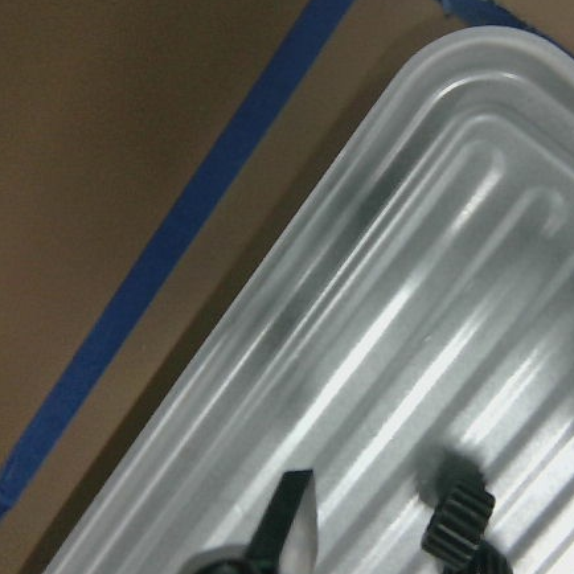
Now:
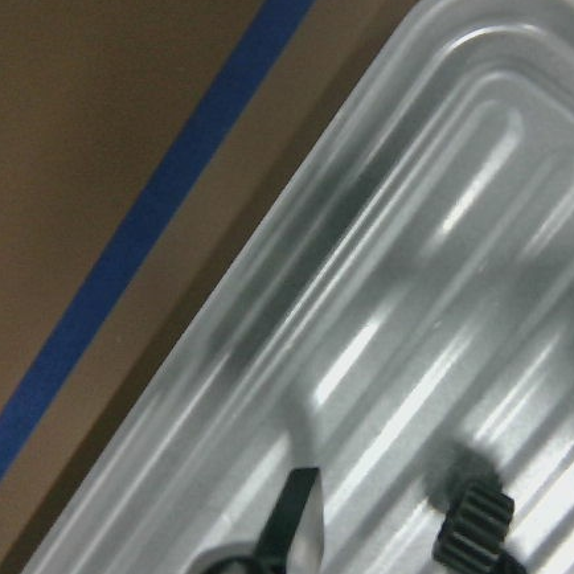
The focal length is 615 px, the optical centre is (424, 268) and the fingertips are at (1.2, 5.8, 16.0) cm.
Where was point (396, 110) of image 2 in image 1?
[392, 148]
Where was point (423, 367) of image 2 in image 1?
[416, 376]
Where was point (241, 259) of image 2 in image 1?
[259, 272]
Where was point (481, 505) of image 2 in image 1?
[464, 501]
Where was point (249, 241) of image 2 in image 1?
[265, 257]
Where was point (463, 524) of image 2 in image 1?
[448, 518]
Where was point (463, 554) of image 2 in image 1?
[448, 545]
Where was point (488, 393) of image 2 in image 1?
[473, 401]
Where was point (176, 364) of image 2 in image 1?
[196, 369]
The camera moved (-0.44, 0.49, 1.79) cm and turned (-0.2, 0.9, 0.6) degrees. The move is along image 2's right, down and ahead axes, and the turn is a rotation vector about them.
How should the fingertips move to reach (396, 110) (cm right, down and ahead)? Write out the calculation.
Match in image 1: (392, 148)
Lens distortion: small
Without the rotation = (392, 148) rotated by (0.2, -0.9, -0.6) degrees = (381, 146)
Disparity in y = 146 − 110 = 36 px
Pixels from centre = 146 − 268 = -122 px
Depth = (focal length × move down − pixels from centre × move ahead) ÷ disparity = (615 × 0.49 − (-122) × 1.79) ÷ 36 = (301.35 − (-218.38)) ÷ 36 = 519.73 ÷ 36 = 14.4 cm
Right of the camera = (x − centre x) × depth ÷ focal length = (396 − 424) × 14.4 ÷ 615 = -0.7 cm
Down from the camera = (y − centre y) × depth ÷ focal length = (110 − 268) × 14.4 ÷ 615 = -3.7 cm
Offset = (right, down, depth) − fingertips = (-0.7, -3.7, 14.4) − (1.2, 5.8, 16.0) = (-1.9, -9.5, -1.6) cm
Between the fingers? no
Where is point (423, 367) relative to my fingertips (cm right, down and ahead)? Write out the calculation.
Match in image 1: (416, 376)
Lens distortion: small
Without the rotation = (416, 376) rotated by (0.2, -0.9, -0.6) degrees = (407, 374)
Disparity in x = 407 − 423 = -16 px
Pixels from centre = 407 − 424 = -17 px
Depth = (focal length × move right − pixels from centre × move ahead) ÷ disparity = (615 × (-0.44) − (-17) × 1.79) ÷ (-16) = (-270.6 − (-30.43)) ÷ (-16) = -240.17 ÷ (-16) = 15.0 cm
Right of the camera = (x − centre x) × depth ÷ focal length = (423 − 424) × 15.0 ÷ 615 = 0.0 cm
Down from the camera = (y − centre y) × depth ÷ focal length = (367 − 268) × 15.0 ÷ 615 = 2.4 cm
Offset = (right, down, depth) − fingertips = (0.0, 2.4, 15.0) − (1.2, 5.8, 16.0) = (-1.2, -3.4, -1.0) cm
Between the fingers? no
